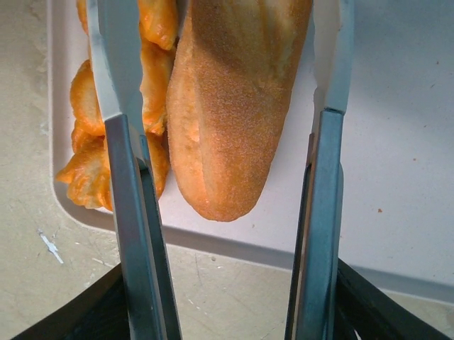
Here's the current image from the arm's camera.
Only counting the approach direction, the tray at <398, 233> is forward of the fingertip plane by 9.4 cm.
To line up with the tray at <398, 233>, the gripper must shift right.
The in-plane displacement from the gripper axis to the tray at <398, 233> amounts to 12.7 cm to the right and 6.7 cm down.
